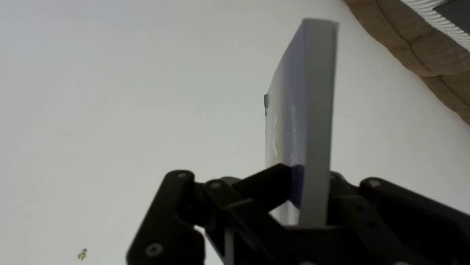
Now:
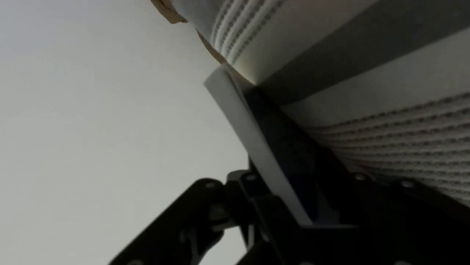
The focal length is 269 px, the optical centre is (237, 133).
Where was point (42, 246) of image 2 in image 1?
[186, 126]
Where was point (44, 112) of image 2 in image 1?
[171, 29]
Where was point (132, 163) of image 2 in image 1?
[234, 61]
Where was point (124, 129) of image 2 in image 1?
[225, 35]
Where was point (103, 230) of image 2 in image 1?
[222, 113]
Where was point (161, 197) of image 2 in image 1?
[258, 85]
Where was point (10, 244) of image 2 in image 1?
[167, 125]
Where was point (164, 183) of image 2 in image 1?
[259, 74]
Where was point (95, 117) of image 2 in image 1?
[204, 28]
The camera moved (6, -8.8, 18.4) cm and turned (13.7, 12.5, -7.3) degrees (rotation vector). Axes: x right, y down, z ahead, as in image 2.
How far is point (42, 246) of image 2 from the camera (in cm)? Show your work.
Same point in image 1: (186, 126)
Lens distortion: small
With the camera's turn undone = (186, 126) rotated by (-13.7, -12.5, 7.3) degrees = (117, 182)
Parallax in x = 117 - 42 = 75 px
Pixels from centre = 117 - 237 = -120 px
Depth = (focal length · move right - pixels from centre · move ahead) / parallax = (269 · 6 - (-120) · 18.4) / 75 = (1614 - (-2208)) / 75 = 3822 / 75 = 51.0 cm
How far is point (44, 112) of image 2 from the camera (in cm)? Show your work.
Same point in image 1: (171, 29)
Lens distortion: small
With the camera's turn undone = (171, 29) rotated by (-13.7, -12.5, 7.3) degrees = (121, 82)
Parallax in x = 121 - 44 = 77 px
Pixels from centre = 121 - 237 = -116 px
Depth = (focal length · move right - pixels from centre · move ahead) / parallax = (269 · 6 - (-116) · 18.4) / 77 = (1614 - (-2134.4)) / 77 = 3748.4 / 77 = 48.7 cm
